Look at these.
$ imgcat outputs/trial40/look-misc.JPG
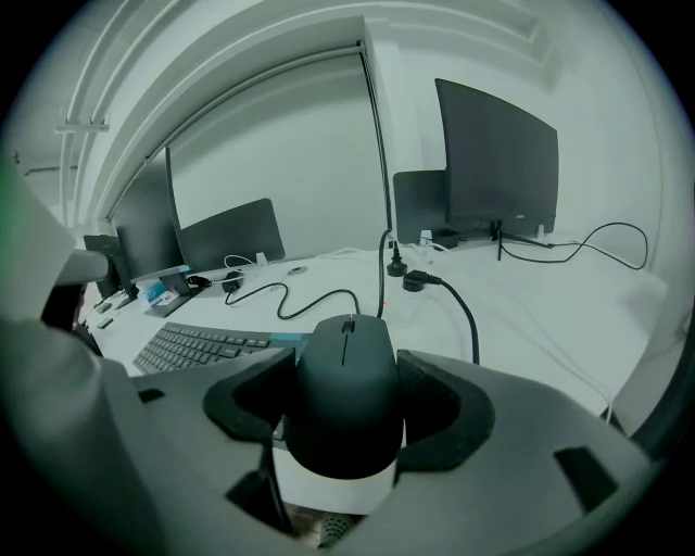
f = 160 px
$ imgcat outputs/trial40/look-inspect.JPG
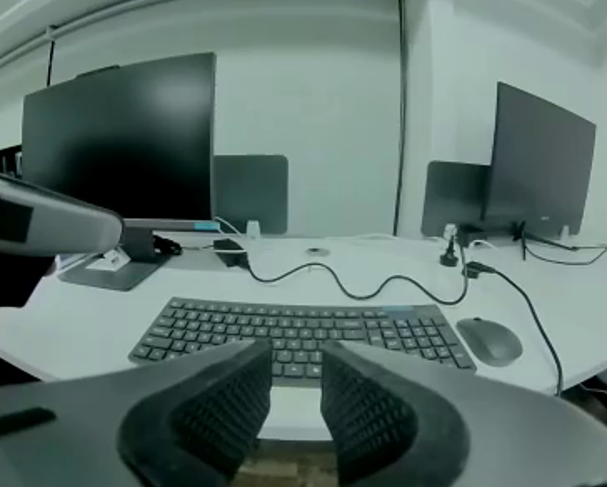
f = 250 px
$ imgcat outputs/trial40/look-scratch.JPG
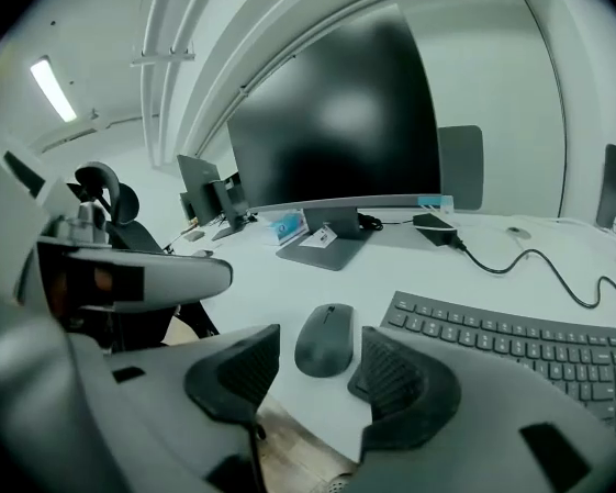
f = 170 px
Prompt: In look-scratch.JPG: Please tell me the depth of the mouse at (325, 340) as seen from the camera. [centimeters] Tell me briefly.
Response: 15.8 centimeters from the camera.

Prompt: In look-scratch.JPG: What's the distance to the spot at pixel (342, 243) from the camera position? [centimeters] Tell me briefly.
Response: That's 40.1 centimeters.

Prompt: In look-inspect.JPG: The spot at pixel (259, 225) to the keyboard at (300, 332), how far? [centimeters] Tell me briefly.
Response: My estimate is 47.4 centimeters.

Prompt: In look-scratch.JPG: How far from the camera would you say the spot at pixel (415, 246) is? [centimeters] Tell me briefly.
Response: The spot at pixel (415, 246) sits about 31.4 centimeters away.

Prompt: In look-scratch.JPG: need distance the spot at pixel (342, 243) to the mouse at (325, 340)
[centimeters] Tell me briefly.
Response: approx 27.3 centimeters

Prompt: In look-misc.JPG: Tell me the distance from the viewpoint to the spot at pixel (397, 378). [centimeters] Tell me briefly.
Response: 7.9 centimeters.

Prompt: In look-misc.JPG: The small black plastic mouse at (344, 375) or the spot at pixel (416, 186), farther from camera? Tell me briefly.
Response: The spot at pixel (416, 186) is further away.

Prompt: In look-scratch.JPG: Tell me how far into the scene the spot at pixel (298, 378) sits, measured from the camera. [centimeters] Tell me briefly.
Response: 15.8 centimeters or so.

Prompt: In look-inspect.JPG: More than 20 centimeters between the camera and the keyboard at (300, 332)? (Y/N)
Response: Y.

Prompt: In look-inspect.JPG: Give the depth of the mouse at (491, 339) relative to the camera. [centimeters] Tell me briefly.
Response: About 28.6 centimeters.

